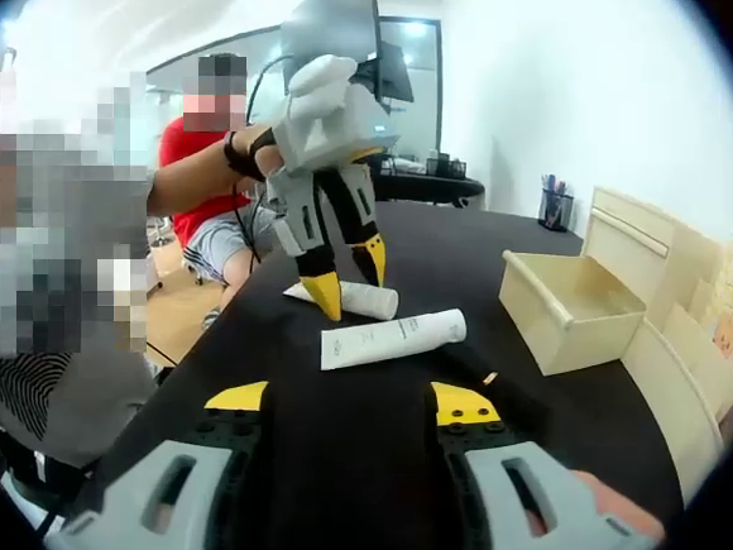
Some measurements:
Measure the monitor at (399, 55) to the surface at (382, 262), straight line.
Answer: 1.316m
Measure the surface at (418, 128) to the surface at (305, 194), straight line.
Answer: 2.422m
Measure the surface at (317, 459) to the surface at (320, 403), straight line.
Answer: 0.041m
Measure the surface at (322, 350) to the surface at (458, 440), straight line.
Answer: 0.148m
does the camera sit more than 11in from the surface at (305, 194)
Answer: no
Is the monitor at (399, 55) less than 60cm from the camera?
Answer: no
